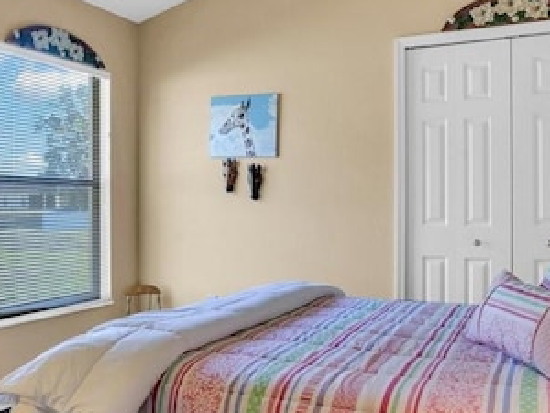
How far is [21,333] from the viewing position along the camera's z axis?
371 cm

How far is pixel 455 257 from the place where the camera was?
3.57 metres

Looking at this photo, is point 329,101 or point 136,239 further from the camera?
point 136,239

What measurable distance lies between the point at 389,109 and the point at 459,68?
477 millimetres

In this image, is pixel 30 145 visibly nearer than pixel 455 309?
No

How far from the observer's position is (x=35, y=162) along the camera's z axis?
3.85 metres

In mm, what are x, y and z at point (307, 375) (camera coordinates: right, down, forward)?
(91, 463, 1671)

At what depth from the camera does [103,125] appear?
14.1 feet

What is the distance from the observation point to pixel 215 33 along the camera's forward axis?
4.25 m

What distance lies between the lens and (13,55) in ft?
11.9

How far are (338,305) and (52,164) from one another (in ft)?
7.43

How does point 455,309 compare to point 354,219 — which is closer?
point 455,309

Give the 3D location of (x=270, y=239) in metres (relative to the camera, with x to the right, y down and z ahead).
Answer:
(-0.03, 0.22, 4.09)

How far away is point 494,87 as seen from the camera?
11.3 feet

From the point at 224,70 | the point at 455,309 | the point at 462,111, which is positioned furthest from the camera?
the point at 224,70

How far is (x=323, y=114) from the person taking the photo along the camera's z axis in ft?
12.8

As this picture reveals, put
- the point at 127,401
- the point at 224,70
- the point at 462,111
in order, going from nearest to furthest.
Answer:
1. the point at 127,401
2. the point at 462,111
3. the point at 224,70

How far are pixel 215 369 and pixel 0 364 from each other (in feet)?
7.77

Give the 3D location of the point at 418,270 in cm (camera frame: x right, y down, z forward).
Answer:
(89, 39, 368)

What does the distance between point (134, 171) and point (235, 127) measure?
0.92 metres

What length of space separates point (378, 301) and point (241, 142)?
5.85 ft

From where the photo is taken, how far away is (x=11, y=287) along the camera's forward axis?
3.71m

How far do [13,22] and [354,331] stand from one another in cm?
279
